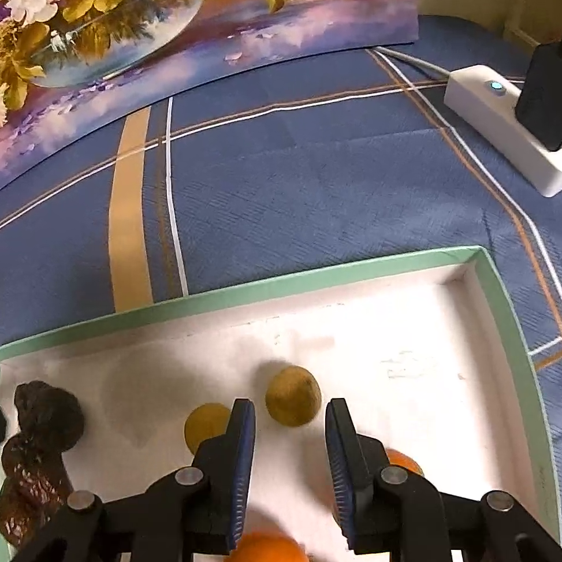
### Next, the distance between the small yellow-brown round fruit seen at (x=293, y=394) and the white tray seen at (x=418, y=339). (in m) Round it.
0.07 m.

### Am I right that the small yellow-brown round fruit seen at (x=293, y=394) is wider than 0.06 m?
No.

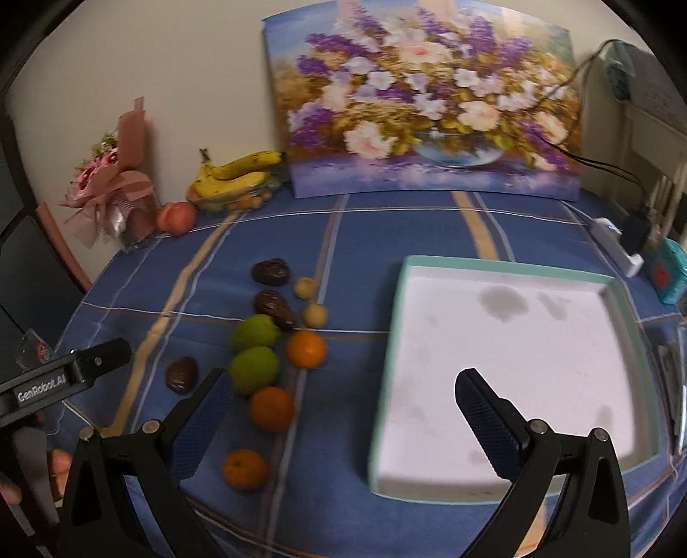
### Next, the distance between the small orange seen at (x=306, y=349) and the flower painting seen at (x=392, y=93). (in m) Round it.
0.41 m.

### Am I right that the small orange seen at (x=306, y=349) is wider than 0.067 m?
No.

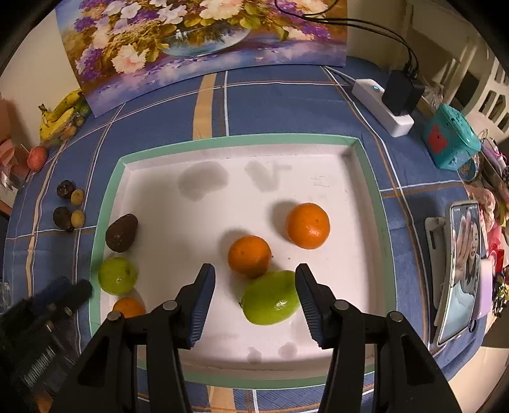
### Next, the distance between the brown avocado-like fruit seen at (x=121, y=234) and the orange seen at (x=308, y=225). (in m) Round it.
0.18 m.

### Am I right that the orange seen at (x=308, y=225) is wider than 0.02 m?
Yes.

